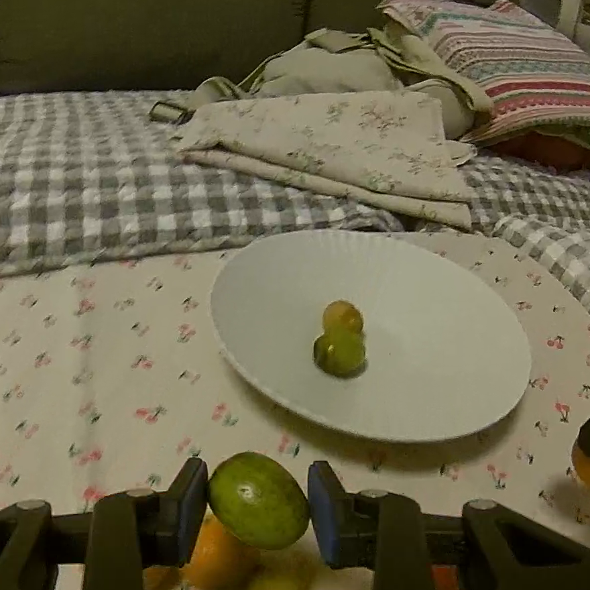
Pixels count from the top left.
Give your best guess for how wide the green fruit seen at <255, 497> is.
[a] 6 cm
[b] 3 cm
b

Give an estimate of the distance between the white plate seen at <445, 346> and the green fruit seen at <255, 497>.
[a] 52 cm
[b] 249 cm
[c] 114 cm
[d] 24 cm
d

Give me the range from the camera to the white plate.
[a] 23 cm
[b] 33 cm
b

